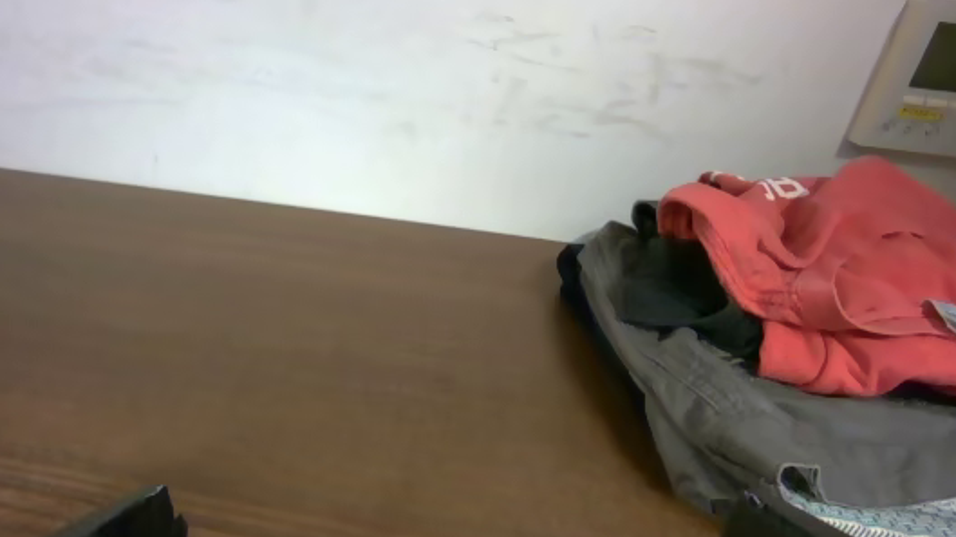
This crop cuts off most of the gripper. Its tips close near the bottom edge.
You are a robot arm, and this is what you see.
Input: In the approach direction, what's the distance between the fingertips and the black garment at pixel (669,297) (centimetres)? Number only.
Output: 27.3
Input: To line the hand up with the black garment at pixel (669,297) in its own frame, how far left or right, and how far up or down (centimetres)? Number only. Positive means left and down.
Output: [-13.9, 8.3]
